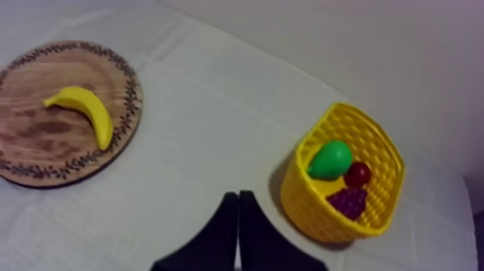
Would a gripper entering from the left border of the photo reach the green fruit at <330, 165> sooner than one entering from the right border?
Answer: No.
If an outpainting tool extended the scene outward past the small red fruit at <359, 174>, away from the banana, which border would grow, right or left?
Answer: Right.
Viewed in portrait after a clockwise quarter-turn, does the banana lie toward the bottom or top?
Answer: Top.
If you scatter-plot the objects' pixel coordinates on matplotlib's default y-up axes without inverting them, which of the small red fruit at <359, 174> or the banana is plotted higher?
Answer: The small red fruit.
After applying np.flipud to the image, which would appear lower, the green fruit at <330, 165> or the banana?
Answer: The banana.
